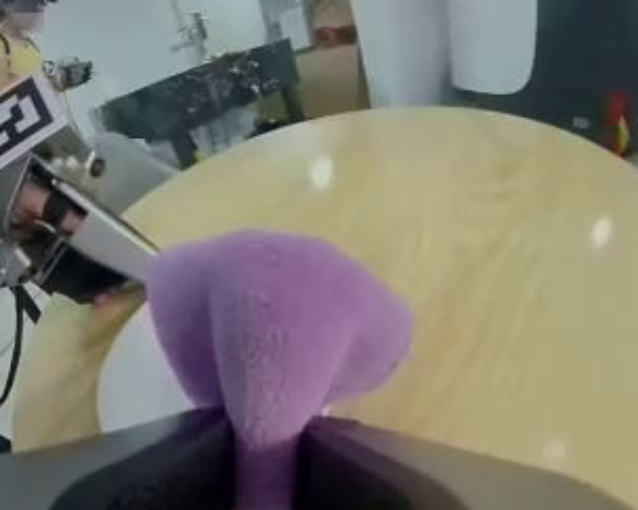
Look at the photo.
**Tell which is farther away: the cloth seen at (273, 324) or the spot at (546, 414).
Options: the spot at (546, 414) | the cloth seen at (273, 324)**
the spot at (546, 414)

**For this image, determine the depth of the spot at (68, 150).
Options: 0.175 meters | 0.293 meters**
0.175 meters

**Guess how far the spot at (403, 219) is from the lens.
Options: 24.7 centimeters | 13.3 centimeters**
24.7 centimeters

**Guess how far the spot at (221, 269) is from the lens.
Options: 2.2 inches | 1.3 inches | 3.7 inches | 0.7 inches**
3.7 inches

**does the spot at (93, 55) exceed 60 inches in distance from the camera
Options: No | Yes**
Yes

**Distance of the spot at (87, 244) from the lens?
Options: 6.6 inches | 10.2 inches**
6.6 inches

